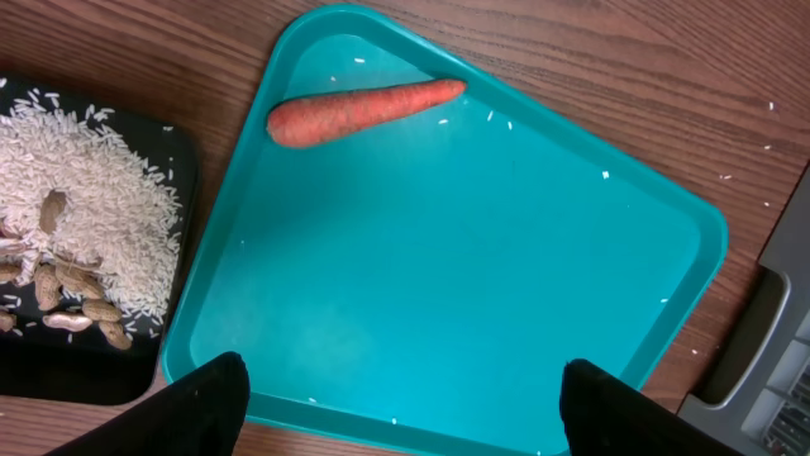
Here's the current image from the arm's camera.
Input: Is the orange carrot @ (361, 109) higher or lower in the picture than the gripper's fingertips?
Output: The orange carrot @ (361, 109) is higher in the picture.
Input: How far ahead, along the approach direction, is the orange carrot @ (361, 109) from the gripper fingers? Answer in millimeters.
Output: Approximately 186 mm.
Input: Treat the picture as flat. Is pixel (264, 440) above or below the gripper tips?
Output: Pixel (264, 440) appears below the gripper tips in the picture.
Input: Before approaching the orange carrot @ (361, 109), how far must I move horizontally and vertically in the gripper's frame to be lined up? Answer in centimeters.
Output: You'd move 2.7 cm to the left and 2.8 cm up.
